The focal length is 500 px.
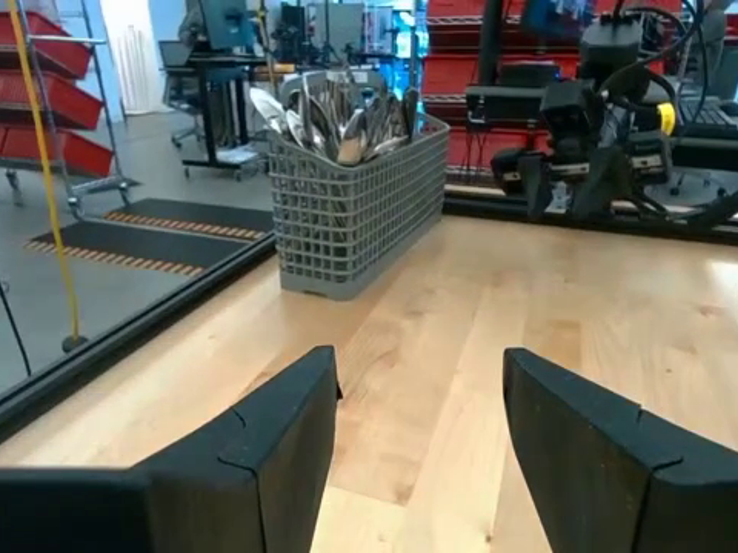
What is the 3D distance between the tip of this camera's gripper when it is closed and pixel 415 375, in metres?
0.28

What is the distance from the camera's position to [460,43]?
2.56 m

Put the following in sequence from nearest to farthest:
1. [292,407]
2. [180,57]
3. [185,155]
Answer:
[292,407] < [180,57] < [185,155]

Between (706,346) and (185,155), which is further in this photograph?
(185,155)

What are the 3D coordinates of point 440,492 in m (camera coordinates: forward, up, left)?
(0.283, -0.124, -0.041)

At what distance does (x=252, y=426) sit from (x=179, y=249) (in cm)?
315.0

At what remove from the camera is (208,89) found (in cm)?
444.6

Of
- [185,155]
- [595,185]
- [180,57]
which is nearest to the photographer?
[595,185]

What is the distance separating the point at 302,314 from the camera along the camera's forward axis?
476mm

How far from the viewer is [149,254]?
2.95m

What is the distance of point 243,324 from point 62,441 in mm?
170

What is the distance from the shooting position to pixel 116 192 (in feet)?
13.52

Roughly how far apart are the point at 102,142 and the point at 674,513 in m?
4.89

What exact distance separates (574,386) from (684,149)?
3.875ft

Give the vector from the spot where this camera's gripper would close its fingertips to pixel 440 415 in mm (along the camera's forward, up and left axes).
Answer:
(233, -76, -36)

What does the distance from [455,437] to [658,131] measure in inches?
14.47

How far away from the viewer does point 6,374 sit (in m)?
1.88

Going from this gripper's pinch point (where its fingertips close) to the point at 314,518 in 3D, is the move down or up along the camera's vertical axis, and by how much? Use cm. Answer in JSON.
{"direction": "down", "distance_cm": 2.1}

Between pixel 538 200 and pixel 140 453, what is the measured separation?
0.44 metres

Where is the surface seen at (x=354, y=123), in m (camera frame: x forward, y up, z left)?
(0.445, 0.136, 0.013)

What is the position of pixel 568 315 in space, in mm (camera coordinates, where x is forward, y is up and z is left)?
(470, -38, -191)

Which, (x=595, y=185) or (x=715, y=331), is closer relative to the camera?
(x=715, y=331)

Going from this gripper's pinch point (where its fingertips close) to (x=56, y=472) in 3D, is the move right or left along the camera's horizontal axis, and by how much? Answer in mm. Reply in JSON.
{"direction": "left", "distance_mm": 36}

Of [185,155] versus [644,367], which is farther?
[185,155]

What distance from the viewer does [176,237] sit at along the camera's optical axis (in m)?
3.20

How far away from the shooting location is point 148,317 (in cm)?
43.2

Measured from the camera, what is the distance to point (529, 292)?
516mm
